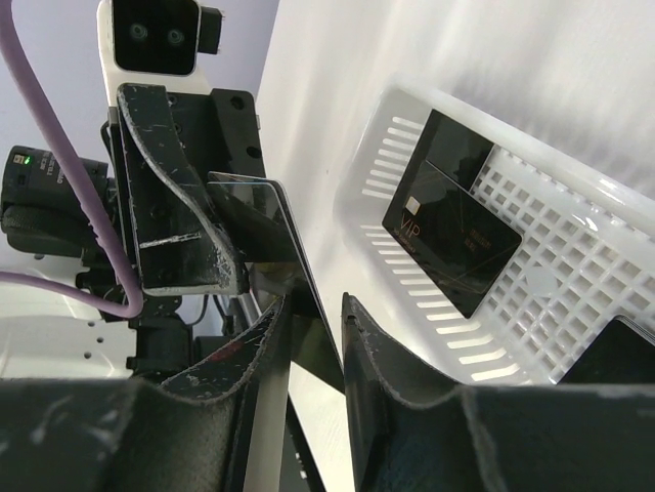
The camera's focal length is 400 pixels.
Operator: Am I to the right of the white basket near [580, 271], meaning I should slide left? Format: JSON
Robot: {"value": false}
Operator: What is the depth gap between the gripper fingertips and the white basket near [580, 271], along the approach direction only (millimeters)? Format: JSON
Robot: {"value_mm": 19}
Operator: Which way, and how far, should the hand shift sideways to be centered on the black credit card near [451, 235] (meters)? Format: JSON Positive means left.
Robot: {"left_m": -0.074}
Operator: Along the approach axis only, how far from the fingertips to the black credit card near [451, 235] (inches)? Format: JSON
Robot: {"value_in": 2.8}
